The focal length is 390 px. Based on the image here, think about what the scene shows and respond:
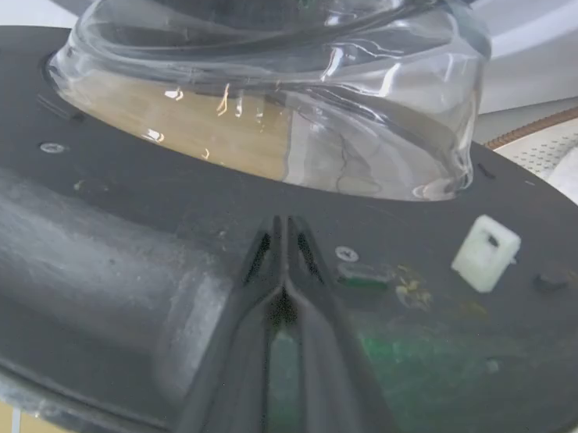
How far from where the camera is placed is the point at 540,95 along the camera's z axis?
49.7cm

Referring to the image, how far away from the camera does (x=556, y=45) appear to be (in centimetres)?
35.9

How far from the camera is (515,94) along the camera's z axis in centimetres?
50.6

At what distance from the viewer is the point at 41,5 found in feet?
1.184

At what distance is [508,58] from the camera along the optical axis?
39.8 centimetres

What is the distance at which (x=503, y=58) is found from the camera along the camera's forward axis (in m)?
0.399

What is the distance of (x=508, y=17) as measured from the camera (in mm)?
345

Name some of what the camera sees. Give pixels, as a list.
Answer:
- glass bowl (280, 83)
- white latch (487, 264)

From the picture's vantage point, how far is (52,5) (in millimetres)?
360
